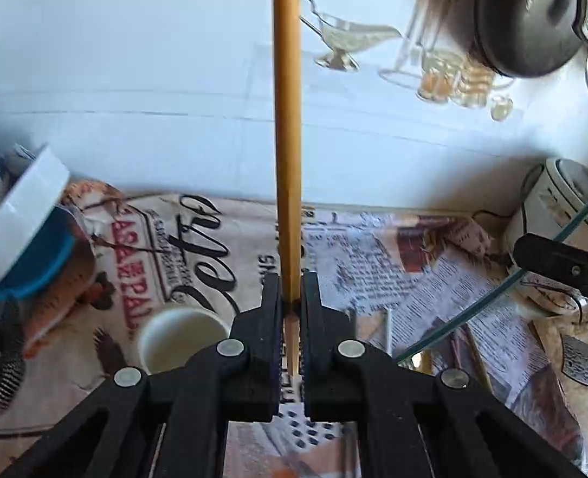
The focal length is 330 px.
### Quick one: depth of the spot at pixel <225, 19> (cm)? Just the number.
28.3

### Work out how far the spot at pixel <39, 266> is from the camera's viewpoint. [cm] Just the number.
29.7

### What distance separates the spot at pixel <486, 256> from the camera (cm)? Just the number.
52.5

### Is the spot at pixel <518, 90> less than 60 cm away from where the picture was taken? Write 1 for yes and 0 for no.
1

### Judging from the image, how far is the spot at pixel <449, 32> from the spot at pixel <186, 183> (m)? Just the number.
0.397

